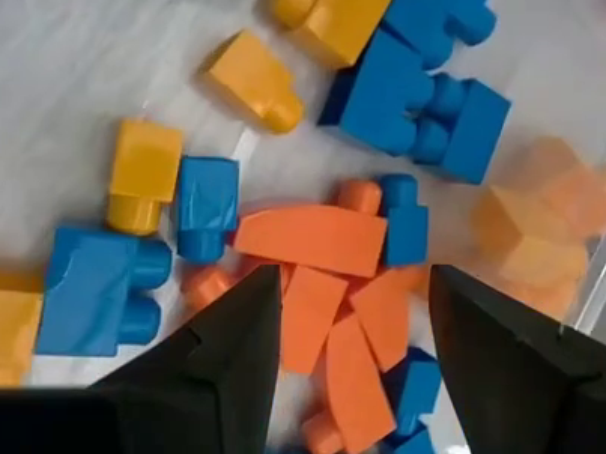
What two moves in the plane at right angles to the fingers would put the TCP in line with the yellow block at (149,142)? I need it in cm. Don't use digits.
left: nine centimetres, up: zero centimetres
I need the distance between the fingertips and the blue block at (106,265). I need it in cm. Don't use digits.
seventeen centimetres
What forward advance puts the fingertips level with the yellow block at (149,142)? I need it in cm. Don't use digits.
fourteen centimetres
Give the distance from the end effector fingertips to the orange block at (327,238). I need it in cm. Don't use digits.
eighteen centimetres
